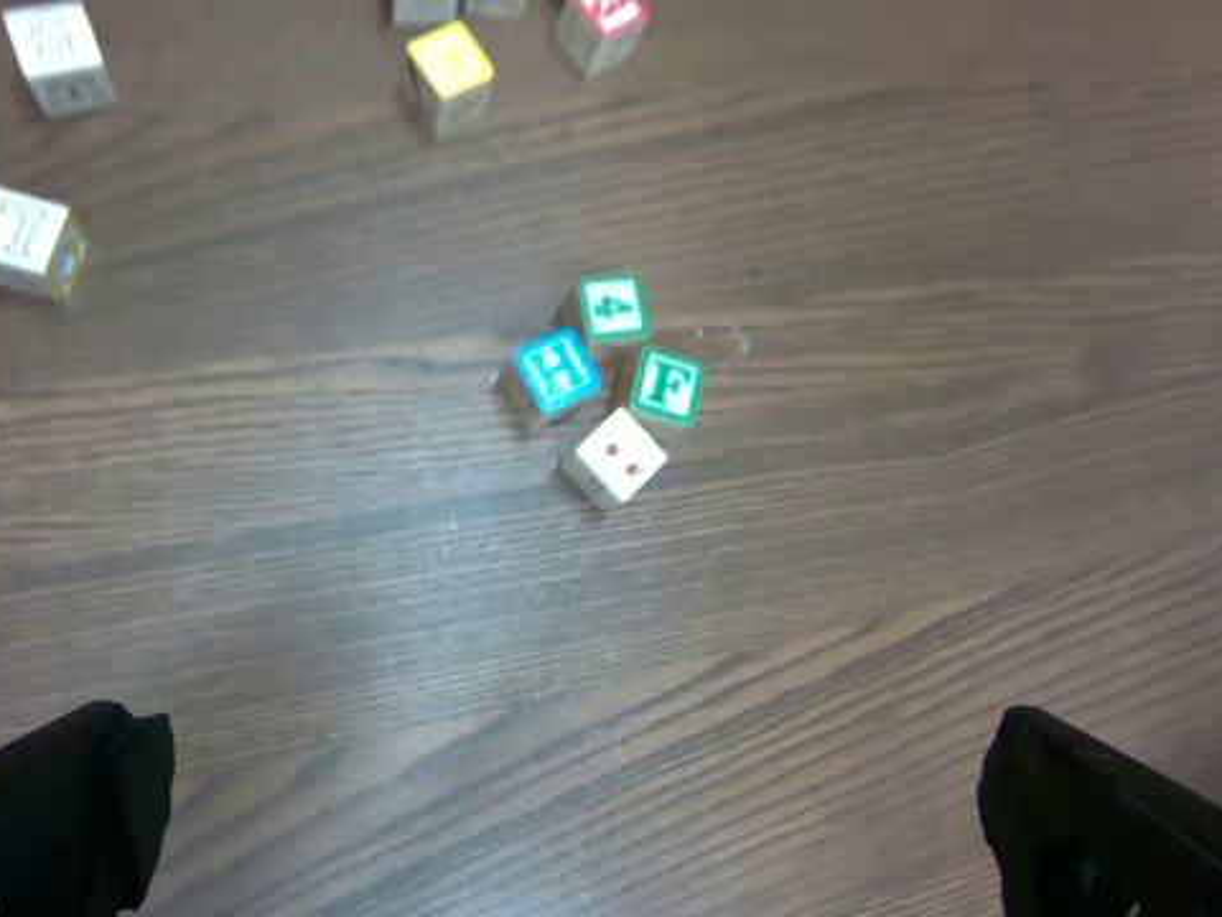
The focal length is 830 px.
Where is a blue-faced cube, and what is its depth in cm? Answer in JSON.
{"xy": [553, 378], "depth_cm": 35.0}
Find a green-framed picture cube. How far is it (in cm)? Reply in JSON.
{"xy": [660, 378], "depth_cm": 36.2}
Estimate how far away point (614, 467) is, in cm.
34.9
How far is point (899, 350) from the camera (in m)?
0.43
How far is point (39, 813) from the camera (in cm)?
7.5
